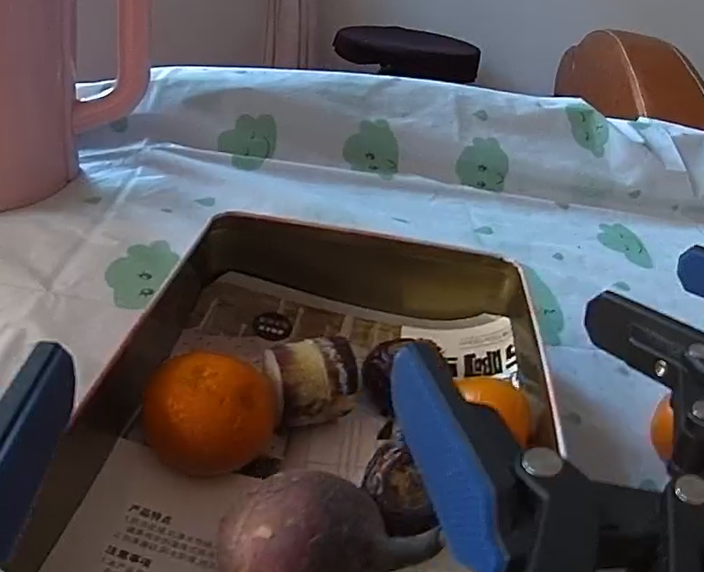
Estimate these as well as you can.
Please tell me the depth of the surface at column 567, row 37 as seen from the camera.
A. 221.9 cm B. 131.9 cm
A
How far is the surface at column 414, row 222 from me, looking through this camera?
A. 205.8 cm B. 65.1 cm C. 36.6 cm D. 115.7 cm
C
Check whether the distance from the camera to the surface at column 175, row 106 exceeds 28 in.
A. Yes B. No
B
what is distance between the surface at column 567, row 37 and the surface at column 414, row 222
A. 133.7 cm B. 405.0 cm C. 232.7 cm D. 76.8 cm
C
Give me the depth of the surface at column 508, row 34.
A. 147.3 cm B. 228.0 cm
B
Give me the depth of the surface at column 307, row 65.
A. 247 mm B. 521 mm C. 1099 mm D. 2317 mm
D
